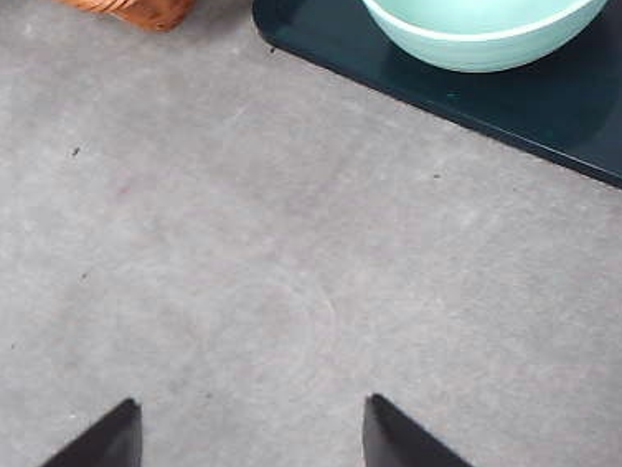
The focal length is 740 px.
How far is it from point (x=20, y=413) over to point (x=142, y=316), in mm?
75 mm
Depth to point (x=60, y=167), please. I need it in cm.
40.4 cm
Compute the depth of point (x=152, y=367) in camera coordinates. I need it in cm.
34.1 cm
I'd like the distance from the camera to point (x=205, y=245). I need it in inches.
14.2 in
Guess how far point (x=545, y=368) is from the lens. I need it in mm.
303 mm
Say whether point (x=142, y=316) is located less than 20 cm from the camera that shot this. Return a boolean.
false
